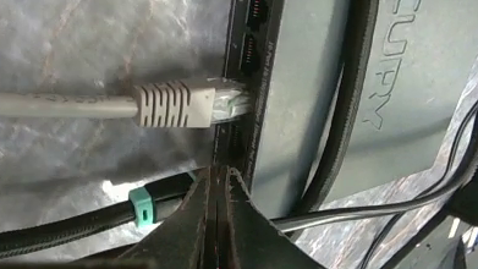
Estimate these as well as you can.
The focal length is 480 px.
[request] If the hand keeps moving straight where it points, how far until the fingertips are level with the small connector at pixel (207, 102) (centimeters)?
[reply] 1.2
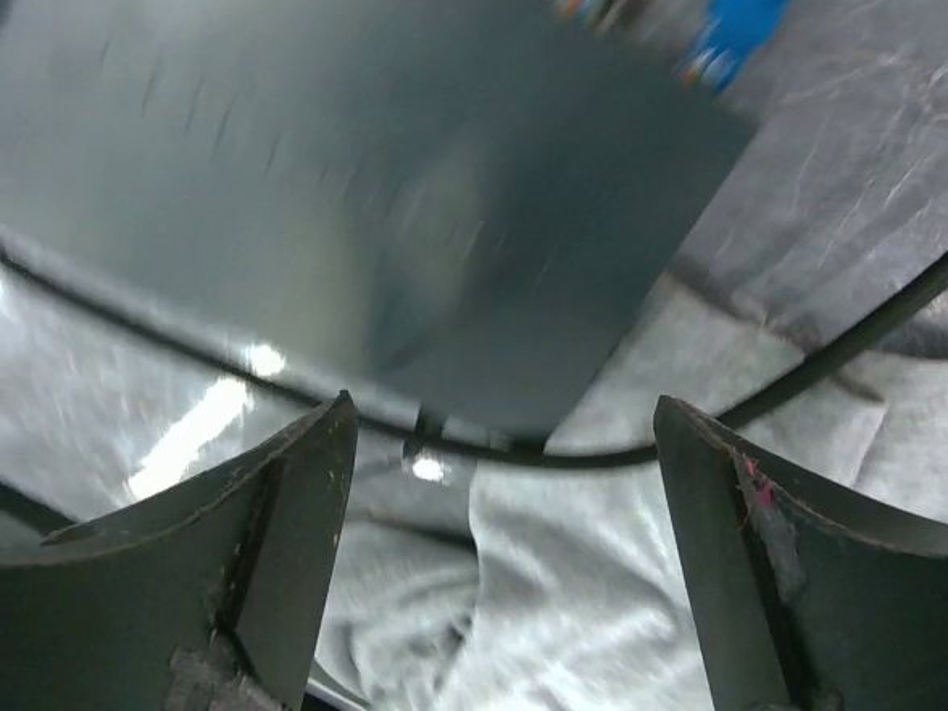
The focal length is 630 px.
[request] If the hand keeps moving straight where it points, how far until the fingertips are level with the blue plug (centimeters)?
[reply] 4.5
